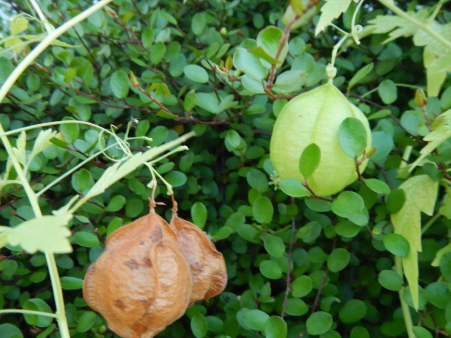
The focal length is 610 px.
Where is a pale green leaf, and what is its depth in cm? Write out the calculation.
Pixel: (412, 224)
Endpoints: (414, 306), (419, 176)
Size in the image = sqrt((419 - 414)**2 + (306 - 176)**2) = 130 px
True size ~ 3.8 cm
Depth = focal length * true size / size in the image = 610 * 3.8 / 130 = 17.8 cm
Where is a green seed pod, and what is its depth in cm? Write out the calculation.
Pixel: (320, 132)
Endpoints: (313, 89), (320, 195)
Size in the image = sqrt((320 - 313)**2 + (195 - 89)**2) = 106 px
True size ~ 2.9 cm
Depth = focal length * true size / size in the image = 610 * 2.9 / 106 = 16.7 cm
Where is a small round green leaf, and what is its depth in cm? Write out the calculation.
Pixel: (352, 137)
Endpoints: (350, 116), (355, 157)
Size in the image = sqrt((355 - 350)**2 + (157 - 116)**2) = 41 px
True size ~ 1.1 cm
Depth = focal length * true size / size in the image = 610 * 1.1 / 41 = 16.4 cm
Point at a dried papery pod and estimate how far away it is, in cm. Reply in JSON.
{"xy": [139, 279], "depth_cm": 14.9}
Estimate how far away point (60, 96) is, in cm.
21.9
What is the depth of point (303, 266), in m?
0.18
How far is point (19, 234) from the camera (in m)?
0.11
